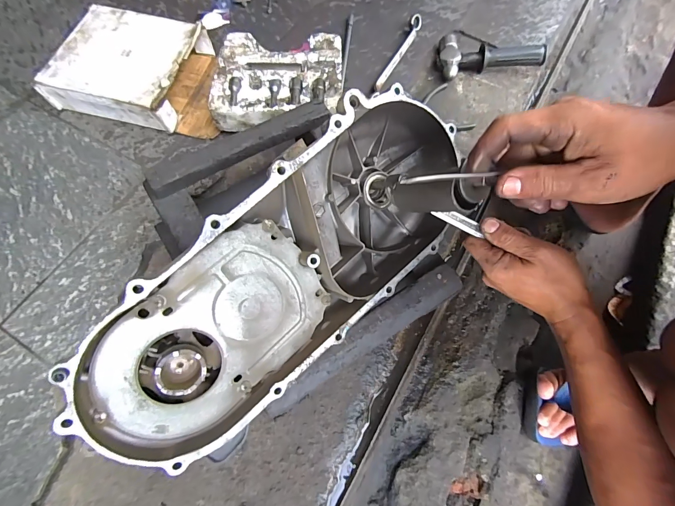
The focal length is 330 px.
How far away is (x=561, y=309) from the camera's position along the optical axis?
1.036 ft

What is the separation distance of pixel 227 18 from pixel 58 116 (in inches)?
14.91

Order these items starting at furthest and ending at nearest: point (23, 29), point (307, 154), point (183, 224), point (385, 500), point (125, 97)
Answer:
point (23, 29) → point (125, 97) → point (385, 500) → point (183, 224) → point (307, 154)

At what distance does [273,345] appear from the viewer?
0.964ft

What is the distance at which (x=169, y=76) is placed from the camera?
21.22 inches

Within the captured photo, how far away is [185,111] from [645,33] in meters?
1.070

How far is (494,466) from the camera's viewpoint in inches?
17.23

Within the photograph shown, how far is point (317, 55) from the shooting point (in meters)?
0.571

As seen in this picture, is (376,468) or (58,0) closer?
(376,468)

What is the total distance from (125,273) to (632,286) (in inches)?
32.41

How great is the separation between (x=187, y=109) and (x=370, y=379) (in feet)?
1.826

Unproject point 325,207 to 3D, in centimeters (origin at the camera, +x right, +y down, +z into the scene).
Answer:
(-1.1, -4.3, 31.1)

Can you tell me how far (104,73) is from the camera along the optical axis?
1.791 feet

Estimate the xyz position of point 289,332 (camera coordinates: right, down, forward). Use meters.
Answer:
(-0.044, 0.073, 0.300)

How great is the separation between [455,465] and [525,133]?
0.416 meters

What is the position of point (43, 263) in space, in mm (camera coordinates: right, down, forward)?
(-434, 15, 484)

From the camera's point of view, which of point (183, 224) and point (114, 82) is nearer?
point (183, 224)

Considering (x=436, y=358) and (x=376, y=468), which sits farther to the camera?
(x=436, y=358)

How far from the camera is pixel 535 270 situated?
314mm

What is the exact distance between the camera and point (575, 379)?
1.003ft

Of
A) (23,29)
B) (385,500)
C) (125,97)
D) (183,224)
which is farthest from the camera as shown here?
(23,29)

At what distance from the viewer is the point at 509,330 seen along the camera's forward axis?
0.516m

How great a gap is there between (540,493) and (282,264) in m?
0.507
